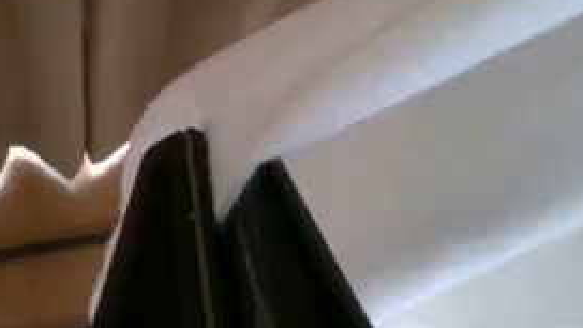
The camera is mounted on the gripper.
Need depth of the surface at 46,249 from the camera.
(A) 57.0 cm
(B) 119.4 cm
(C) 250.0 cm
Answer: B
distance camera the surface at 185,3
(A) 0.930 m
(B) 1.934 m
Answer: A
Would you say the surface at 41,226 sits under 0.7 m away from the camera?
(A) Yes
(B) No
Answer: B
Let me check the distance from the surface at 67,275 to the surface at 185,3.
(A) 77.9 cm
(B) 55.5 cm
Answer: B
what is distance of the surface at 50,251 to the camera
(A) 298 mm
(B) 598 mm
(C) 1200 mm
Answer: C
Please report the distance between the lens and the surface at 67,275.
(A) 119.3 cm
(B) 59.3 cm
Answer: A
